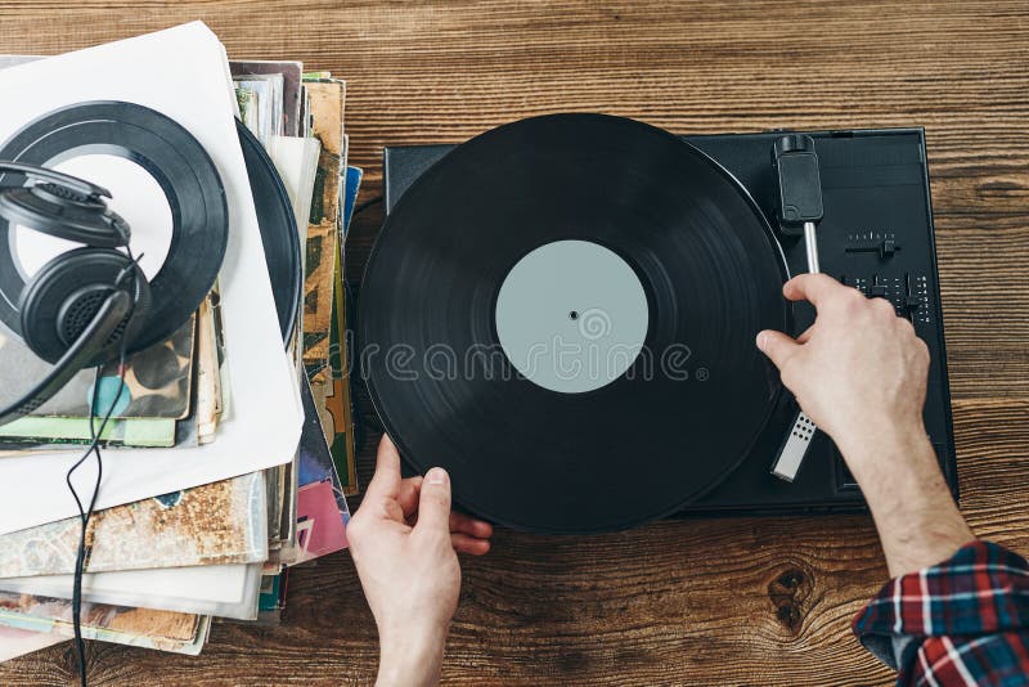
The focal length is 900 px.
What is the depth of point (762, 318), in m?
0.623
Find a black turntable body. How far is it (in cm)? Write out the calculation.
Location: (850, 252)
Opposite edges: (722, 139), (953, 489)
Span in the image = √((953 − 722)² + (489 − 139)²) = 419 px
Real span ≈ 30.8 cm
Distance = focal length × real span ÷ span in the image = 900 × 30.8 ÷ 419 = 66.2 cm
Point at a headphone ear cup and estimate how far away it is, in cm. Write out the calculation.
Location: (79, 302)
Opposite edges: (22, 326), (144, 278)
Span in the image = √((144 − 22)² + (326 − 278)²) = 131 px
Real span ≈ 8.4 cm
Distance = focal length × real span ÷ span in the image = 900 × 8.4 ÷ 131 = 57.7 cm
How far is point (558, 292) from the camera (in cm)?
66.2
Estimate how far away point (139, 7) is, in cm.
77.1
